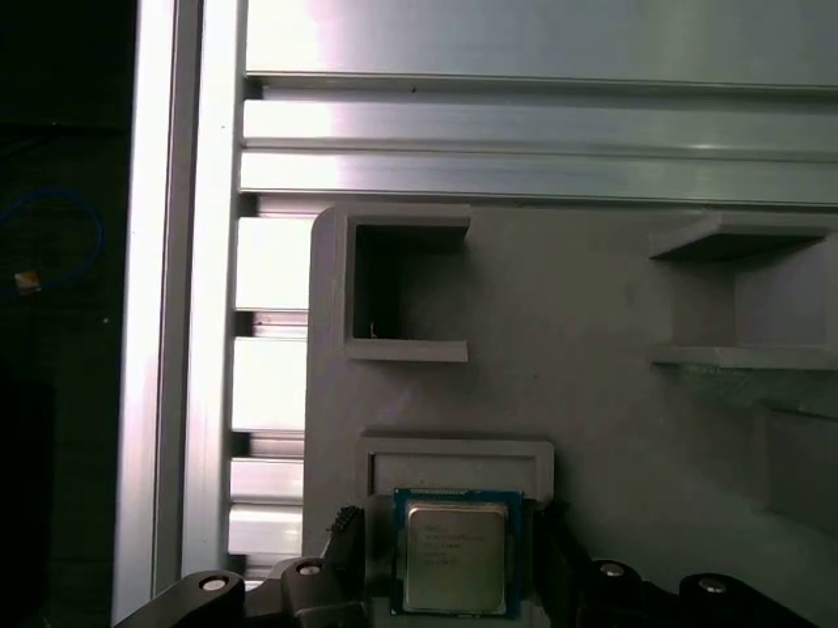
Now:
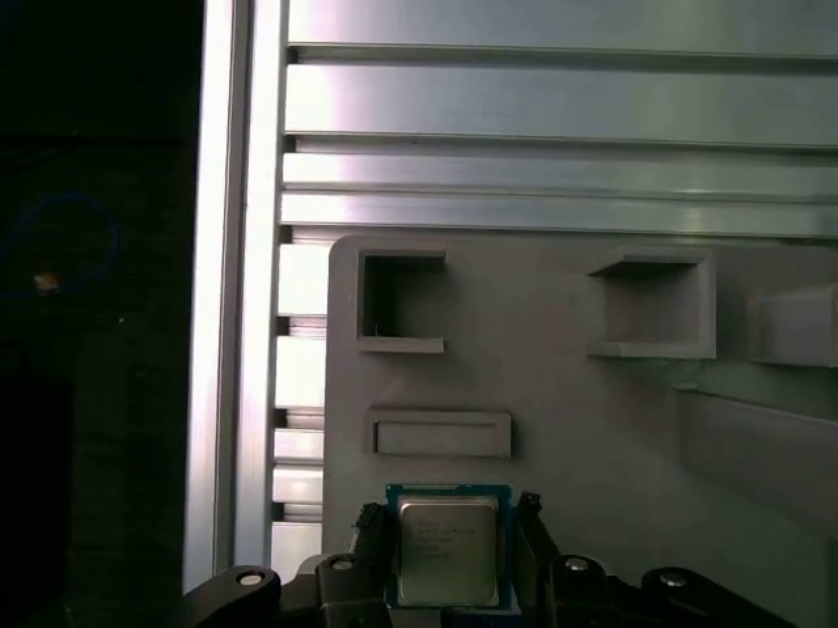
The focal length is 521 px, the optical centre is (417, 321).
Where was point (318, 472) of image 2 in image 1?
[291, 516]
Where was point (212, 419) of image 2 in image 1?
[150, 447]
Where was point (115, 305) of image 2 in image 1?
[100, 305]
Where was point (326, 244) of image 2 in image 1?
[301, 217]
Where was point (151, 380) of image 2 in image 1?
hidden
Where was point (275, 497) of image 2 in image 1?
[233, 547]
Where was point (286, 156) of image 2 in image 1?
[247, 104]
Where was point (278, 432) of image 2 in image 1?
[236, 462]
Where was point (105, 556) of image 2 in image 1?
[88, 570]
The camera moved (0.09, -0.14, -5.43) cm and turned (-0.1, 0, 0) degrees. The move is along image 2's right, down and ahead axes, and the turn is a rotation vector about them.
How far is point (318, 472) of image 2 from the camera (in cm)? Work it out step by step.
In image 1: (291, 516)
Lens distortion: small
Without the rotation = (291, 516) rotated by (0.1, 0, 0) degrees = (291, 515)
Disparity in y = 515 - 472 = 43 px
Pixels from centre = 515 - 321 = 194 px
Depth = (focal length · move down - pixels from centre · move ahead) / disparity = (521 · (-0.14) - 194 · (-5.43)) / 43 = (-72.94 - (-1053.42)) / 43 = 980.48 / 43 = 22.8 cm
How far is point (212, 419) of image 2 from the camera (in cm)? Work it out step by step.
In image 1: (150, 447)
Lens distortion: small
Without the rotation = (150, 447) rotated by (0.1, 0, 0) degrees = (150, 446)
Disparity in x = 150 - 212 = -62 px
Pixels from centre = 150 - 417 = -267 px
Depth = (focal length · move right - pixels from centre · move ahead) / disparity = (521 · 0.09 - (-267) · (-5.43)) / (-62) = (46.89 - 1449.81) / (-62) = -1402.92 / (-62) = 22.6 cm
